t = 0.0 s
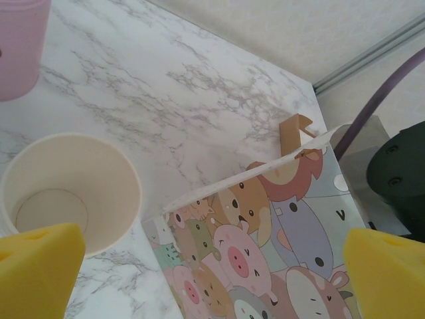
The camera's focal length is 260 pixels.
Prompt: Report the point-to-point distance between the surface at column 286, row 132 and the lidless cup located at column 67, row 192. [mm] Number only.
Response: 481

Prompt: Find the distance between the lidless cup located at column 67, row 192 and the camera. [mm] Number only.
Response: 266

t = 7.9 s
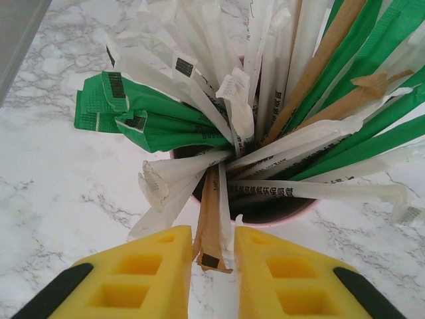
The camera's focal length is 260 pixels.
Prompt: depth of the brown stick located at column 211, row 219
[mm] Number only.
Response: 112

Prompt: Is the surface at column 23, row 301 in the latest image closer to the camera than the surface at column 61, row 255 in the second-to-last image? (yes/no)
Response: No

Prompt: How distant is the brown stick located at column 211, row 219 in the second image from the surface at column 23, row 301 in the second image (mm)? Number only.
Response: 302

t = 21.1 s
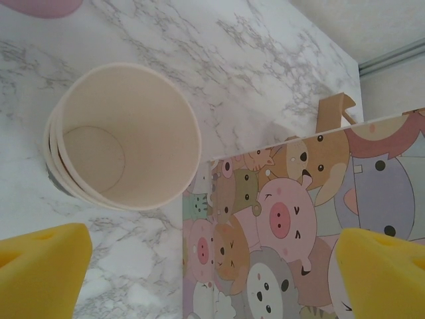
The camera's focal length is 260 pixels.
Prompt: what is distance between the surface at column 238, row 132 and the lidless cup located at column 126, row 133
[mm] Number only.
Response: 212

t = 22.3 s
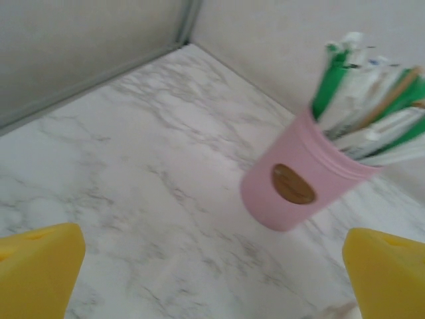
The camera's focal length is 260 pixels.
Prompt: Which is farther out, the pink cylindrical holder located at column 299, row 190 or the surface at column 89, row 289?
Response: pink cylindrical holder located at column 299, row 190

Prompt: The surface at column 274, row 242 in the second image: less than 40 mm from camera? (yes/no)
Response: No

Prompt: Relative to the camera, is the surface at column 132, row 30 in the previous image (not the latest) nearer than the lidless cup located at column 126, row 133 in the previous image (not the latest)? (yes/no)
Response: No

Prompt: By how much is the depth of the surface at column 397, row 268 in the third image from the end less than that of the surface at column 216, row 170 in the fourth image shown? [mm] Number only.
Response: 96

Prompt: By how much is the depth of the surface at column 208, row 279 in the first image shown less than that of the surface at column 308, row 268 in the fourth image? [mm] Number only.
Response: 80

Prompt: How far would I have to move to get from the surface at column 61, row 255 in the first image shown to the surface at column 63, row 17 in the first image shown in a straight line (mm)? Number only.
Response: 422

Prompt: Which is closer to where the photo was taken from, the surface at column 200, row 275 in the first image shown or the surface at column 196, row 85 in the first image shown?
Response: surface at column 200, row 275 in the first image shown

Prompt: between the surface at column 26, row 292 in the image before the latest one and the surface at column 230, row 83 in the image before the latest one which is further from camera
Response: surface at column 230, row 83 in the image before the latest one

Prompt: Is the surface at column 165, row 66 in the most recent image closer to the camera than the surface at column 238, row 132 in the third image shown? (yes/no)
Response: No

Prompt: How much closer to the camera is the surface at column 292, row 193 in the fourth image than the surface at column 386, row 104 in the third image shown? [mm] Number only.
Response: 484

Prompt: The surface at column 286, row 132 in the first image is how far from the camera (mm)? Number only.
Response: 608

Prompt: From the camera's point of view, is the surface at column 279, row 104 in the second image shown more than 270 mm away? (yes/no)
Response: No

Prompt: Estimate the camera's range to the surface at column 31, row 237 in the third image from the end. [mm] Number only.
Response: 297

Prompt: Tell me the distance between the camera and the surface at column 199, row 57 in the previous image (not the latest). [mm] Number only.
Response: 384

